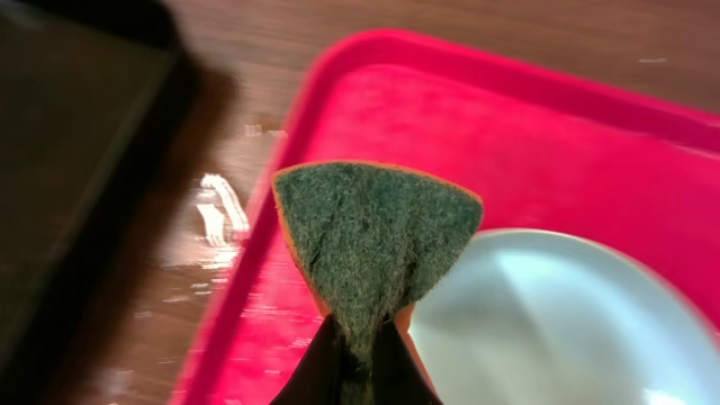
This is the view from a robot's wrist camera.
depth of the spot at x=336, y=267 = 3.5 inches
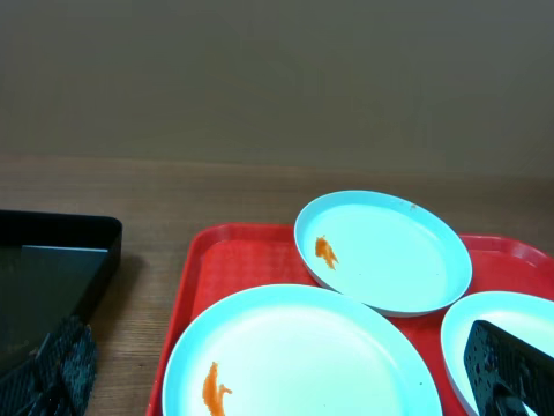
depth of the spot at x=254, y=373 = 10.8 inches
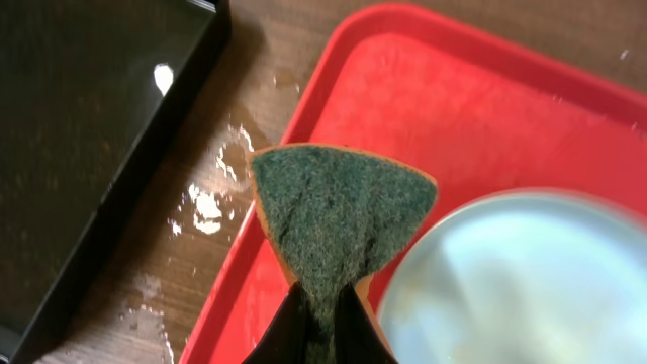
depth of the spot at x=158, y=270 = 7.8 inches
